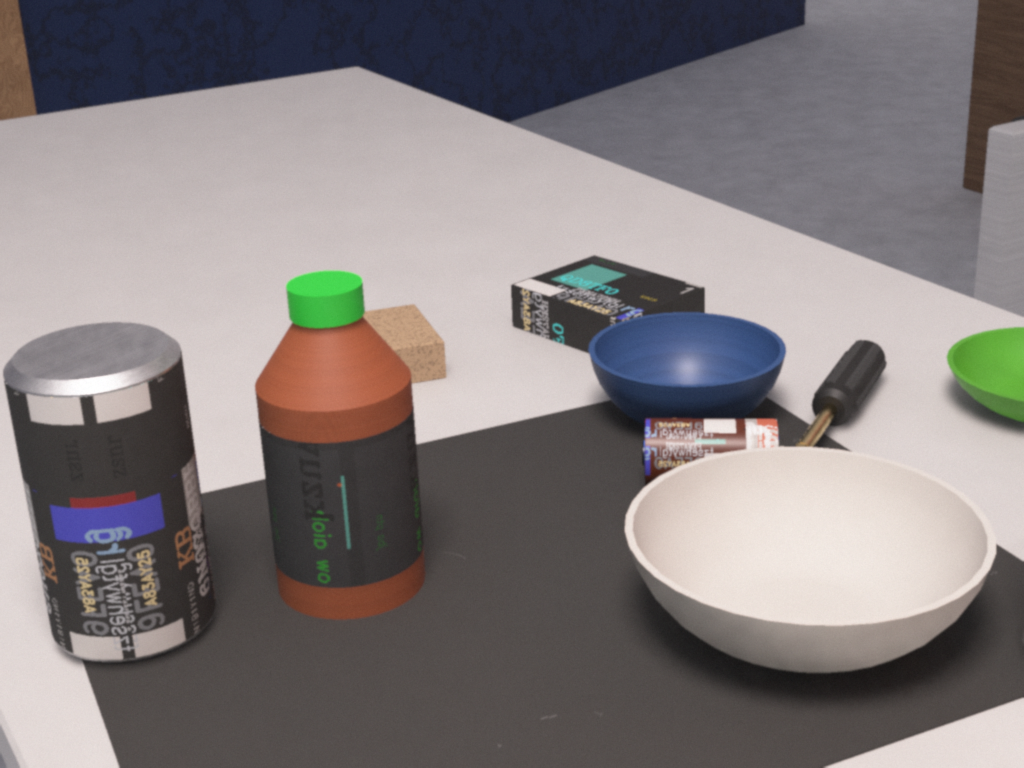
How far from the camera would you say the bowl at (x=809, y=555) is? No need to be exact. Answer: 635 millimetres
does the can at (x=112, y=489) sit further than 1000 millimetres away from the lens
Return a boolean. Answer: False
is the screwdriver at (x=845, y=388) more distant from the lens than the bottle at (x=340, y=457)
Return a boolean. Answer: True
